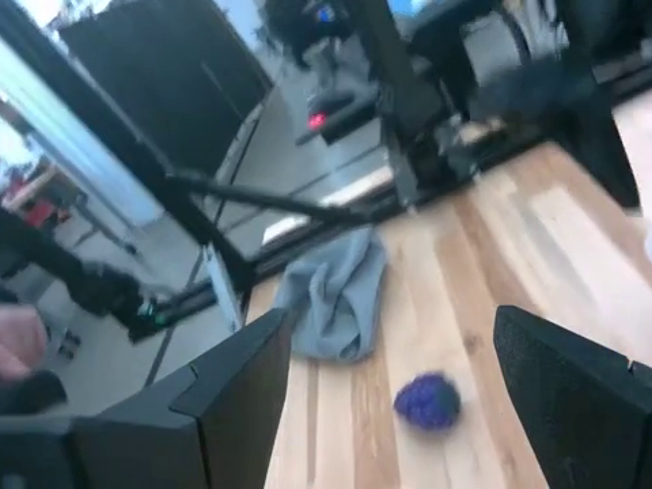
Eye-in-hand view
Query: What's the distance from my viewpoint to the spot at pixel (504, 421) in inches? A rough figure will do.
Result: 14 inches
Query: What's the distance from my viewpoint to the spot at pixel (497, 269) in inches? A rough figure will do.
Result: 19 inches
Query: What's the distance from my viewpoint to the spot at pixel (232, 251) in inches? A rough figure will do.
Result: 29 inches
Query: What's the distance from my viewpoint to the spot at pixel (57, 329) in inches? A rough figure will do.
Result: 133 inches
